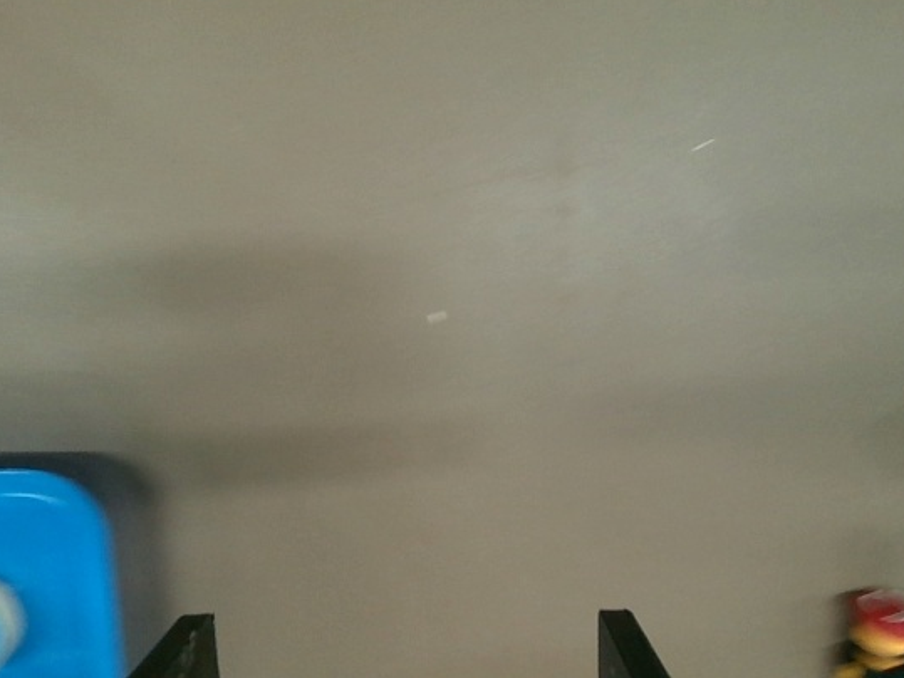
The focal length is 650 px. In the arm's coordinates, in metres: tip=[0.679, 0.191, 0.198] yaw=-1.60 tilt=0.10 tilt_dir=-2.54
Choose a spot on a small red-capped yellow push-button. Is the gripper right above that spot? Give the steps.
Small red-capped yellow push-button: pixel (884, 650)
Spot straight below the gripper: (405, 425)
Gap right in the picture ≈ 0.278 m
Gap up in the picture ≈ -0.140 m
Picture right, in the arm's axes = (cos(yaw), sin(yaw)) = (cos(-1.60), sin(-1.60)) = (-0.029, -1.000)
Picture up, in the arm's axes = (-sin(yaw), cos(yaw)) = (1.000, -0.029)
Move = gap right × picture right + gap up × picture up = 0.278 × (-0.029, -1.000) + (-0.140) × (1.000, -0.029) = (-0.148, -0.274) m
Target = tip + move = (0.679, 0.191) + (-0.148, -0.274) = (0.531, -0.083) m
Length of the move = √((-0.148)² + (-0.274)²) = 0.311 m
Lined up (within 0.02 m)? 0.311 ≥ 0.02, so no
